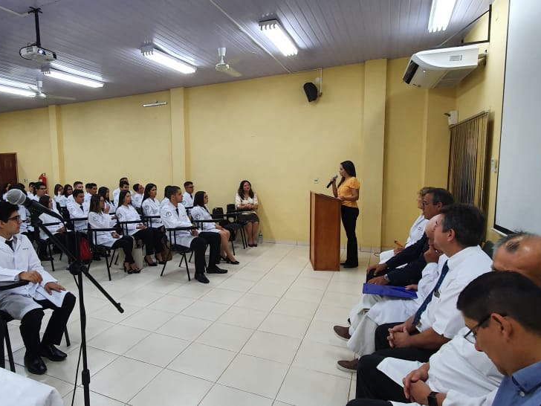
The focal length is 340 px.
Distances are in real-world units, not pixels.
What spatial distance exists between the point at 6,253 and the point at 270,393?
2162mm

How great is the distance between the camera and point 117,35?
391 cm

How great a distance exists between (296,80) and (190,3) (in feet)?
10.3

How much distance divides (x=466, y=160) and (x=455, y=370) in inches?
131

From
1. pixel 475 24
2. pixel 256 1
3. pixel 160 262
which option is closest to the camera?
pixel 256 1

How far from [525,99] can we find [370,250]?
3777 mm

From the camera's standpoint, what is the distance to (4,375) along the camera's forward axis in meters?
1.02

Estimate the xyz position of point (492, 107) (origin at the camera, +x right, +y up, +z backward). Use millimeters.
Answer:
(2045, 904, -3653)

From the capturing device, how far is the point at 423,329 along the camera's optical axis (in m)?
2.03

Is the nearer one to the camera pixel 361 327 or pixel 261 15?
pixel 361 327

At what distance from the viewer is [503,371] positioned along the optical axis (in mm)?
1041

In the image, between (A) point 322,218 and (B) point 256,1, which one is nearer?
(B) point 256,1

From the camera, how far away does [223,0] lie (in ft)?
10.8

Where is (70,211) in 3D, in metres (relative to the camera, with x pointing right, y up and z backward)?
(-3.29, -0.14, -5.20)

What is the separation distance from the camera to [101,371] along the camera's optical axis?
2.32m

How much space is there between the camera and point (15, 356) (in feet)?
7.98

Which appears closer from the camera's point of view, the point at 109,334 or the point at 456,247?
the point at 456,247

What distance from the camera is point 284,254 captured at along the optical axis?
231 inches

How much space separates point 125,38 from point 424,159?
457 centimetres

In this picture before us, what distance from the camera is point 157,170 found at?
7.26 m

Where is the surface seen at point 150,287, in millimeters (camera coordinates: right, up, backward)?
(-1500, -1044, -4069)

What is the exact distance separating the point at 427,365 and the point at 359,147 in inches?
188

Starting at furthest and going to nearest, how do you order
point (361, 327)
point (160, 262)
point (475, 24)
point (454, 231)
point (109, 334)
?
point (160, 262) > point (475, 24) > point (109, 334) > point (361, 327) > point (454, 231)
